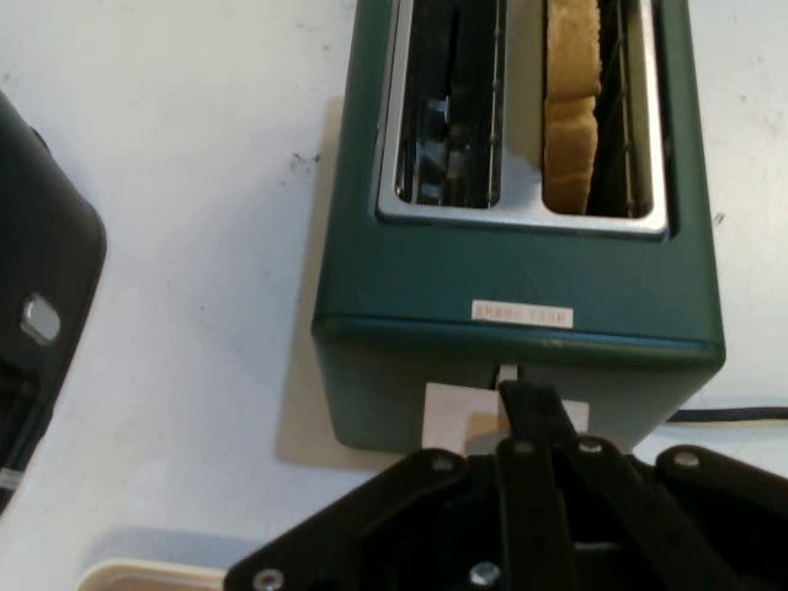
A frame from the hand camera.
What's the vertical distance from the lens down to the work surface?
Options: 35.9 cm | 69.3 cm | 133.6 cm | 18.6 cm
35.9 cm
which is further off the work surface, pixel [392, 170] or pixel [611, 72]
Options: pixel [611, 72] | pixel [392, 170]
pixel [392, 170]
